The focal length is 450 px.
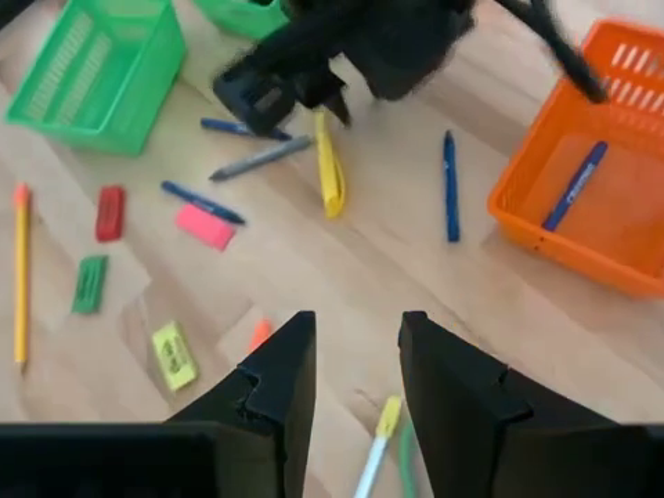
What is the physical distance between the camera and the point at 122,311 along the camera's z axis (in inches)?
13.69

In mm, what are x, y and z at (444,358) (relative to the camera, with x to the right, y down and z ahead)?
(20, 19, 80)

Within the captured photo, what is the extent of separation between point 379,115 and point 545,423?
33.1cm

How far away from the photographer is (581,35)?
35.1 centimetres

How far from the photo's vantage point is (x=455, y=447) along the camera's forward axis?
0.245 ft

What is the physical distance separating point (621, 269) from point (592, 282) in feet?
0.18

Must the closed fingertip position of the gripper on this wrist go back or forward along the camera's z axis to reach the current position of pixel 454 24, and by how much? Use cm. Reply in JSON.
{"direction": "forward", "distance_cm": 12.4}

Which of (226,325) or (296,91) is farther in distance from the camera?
(226,325)

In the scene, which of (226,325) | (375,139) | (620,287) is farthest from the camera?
(375,139)

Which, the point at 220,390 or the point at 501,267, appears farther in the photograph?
the point at 501,267

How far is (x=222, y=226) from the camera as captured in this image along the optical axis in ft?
1.16

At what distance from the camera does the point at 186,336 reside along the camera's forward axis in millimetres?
329

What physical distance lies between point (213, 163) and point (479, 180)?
21.5 centimetres

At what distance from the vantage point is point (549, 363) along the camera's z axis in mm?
272

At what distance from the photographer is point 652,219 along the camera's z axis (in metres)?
0.29

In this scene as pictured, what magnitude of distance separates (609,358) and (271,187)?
25.8 cm

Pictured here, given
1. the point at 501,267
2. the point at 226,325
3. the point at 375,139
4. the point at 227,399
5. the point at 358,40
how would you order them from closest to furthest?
the point at 227,399 < the point at 358,40 < the point at 501,267 < the point at 226,325 < the point at 375,139

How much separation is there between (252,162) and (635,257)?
0.914 ft

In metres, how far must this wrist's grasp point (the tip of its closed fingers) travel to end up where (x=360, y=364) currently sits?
0.20

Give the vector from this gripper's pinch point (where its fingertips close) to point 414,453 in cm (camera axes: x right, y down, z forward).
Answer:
(4.1, 10.3, 15.9)

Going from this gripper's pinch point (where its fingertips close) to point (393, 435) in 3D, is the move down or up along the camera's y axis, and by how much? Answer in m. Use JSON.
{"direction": "down", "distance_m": 0.095}

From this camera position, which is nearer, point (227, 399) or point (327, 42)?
point (227, 399)

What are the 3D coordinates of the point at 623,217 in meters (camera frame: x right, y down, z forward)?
(0.187, -0.020, 0.291)

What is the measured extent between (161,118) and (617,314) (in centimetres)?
39.5

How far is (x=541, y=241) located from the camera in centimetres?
25.4

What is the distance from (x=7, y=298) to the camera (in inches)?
14.88

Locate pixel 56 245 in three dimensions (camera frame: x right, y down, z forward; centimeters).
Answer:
(-24.3, -0.3, 38.7)
